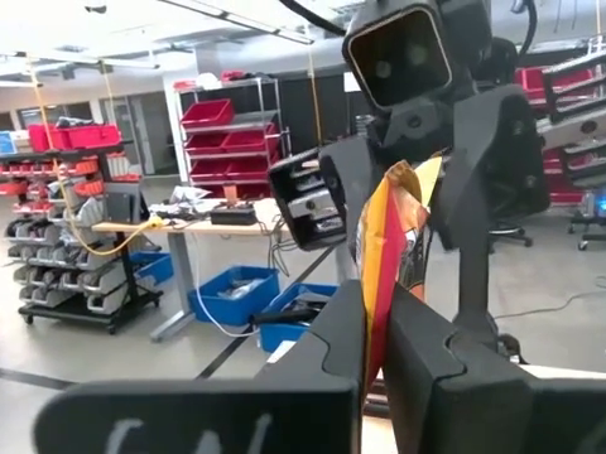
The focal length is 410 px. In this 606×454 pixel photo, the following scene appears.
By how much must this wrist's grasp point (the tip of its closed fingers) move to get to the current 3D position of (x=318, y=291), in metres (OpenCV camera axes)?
(0.093, 0.414, 2.622)

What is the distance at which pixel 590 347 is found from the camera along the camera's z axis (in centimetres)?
207.1

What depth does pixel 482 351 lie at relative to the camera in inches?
2.56

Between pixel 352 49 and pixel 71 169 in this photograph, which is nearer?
pixel 352 49

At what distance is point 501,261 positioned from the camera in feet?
10.892

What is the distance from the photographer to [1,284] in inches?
157.22

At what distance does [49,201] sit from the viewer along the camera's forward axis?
8.931 feet

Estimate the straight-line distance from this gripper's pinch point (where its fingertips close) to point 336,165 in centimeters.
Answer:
10.7

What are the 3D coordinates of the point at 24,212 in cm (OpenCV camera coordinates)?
(-193.3, -10.1, 298.5)

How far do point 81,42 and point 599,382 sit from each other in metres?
6.084

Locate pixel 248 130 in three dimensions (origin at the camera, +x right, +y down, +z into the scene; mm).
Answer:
(-637, -1144, 4914)

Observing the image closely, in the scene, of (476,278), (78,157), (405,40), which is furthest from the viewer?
(78,157)

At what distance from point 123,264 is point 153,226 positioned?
74.7cm

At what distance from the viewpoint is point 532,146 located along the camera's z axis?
0.555ft

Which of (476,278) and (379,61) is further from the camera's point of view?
(476,278)

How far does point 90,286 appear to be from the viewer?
9.193 feet

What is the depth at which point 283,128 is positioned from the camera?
16.403 feet

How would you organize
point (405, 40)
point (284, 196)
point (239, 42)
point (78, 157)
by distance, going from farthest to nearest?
point (239, 42) > point (78, 157) > point (284, 196) > point (405, 40)

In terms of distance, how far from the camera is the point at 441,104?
20.6 centimetres

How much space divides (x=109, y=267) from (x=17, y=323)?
0.977 meters

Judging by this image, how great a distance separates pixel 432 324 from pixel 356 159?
13.0 centimetres

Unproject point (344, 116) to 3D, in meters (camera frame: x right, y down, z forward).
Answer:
(0.491, -1.296, 4.784)

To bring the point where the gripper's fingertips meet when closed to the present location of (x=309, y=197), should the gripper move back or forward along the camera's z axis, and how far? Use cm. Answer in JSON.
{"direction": "forward", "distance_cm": 13.0}

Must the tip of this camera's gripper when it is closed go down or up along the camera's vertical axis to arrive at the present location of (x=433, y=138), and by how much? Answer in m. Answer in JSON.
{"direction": "up", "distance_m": 0.066}

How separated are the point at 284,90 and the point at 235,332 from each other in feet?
10.532

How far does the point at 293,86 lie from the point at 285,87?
0.095 metres

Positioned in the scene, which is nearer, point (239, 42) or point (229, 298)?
point (229, 298)
